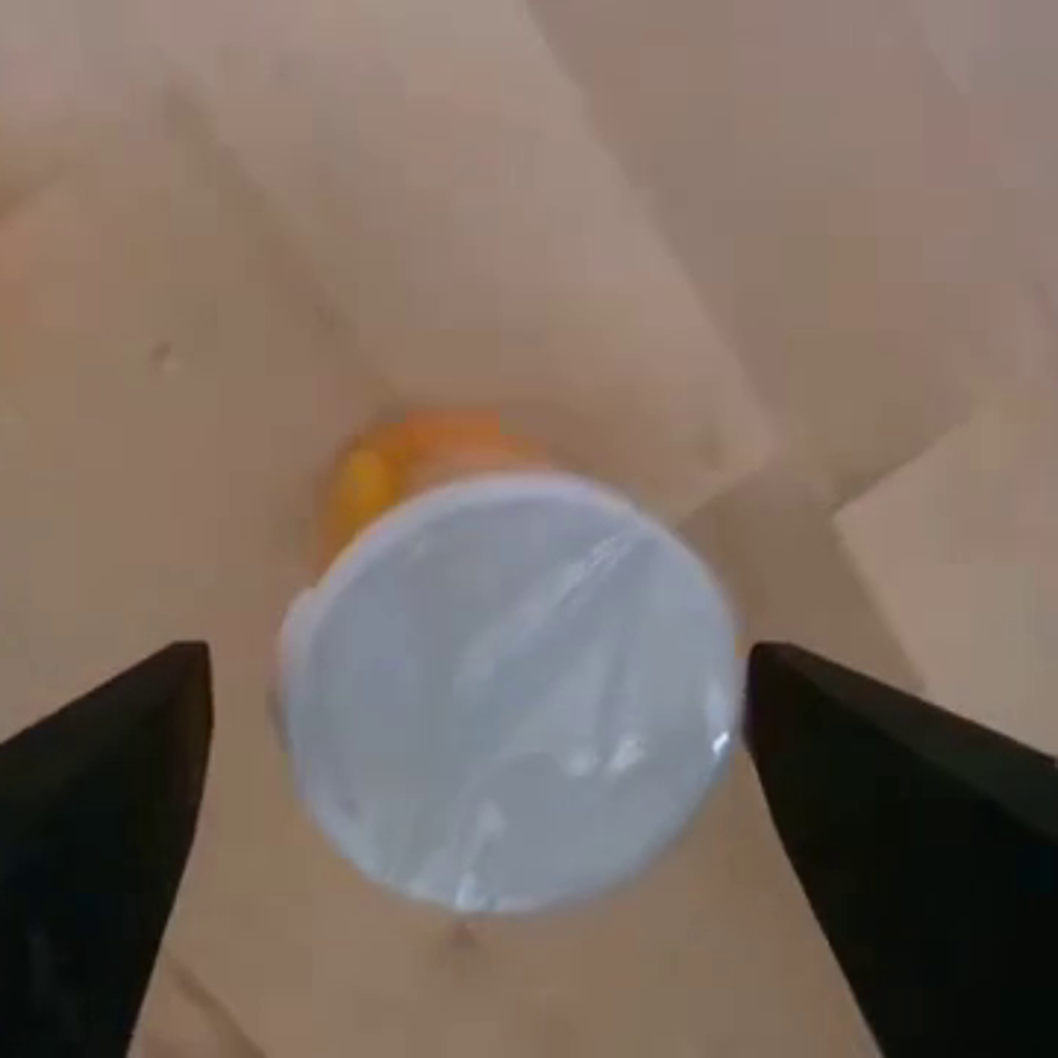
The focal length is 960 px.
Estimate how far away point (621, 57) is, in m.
0.141
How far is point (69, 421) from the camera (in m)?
0.149
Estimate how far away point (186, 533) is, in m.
0.155
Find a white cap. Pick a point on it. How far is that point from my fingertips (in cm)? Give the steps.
Where the fingertips would meet: at (495, 695), depth ~ 10.9 cm
White cap: at (506, 636), depth ~ 9.8 cm
Forward = object depth - fingertip depth = 9.8 - 10.9 = -1.1 cm
Right of the fingertips ~ 0.0 cm
Down from the fingertips ~ -0.8 cm
Straight-line distance = sqrt(forward**2 + right**2 + down**2) = sqrt((-1.1)**2 + 0.0**2 + (-0.8)**2) = 1.4 cm
